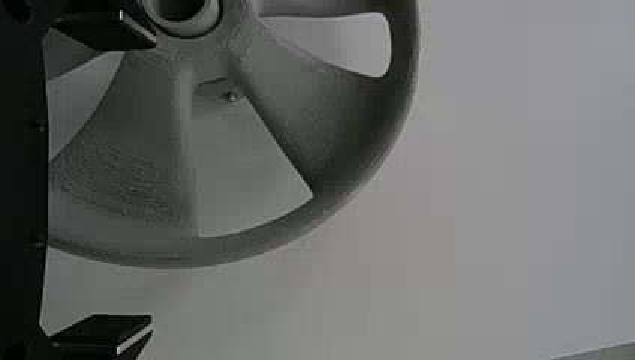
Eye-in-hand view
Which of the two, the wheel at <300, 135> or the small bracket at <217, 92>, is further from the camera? The small bracket
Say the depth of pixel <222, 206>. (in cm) 27.3 centimeters
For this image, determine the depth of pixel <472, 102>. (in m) 0.292 meters
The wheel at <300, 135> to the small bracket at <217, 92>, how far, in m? 0.109 meters
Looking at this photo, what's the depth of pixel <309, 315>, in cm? 27.1 centimeters
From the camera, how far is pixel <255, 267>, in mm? 272 millimeters
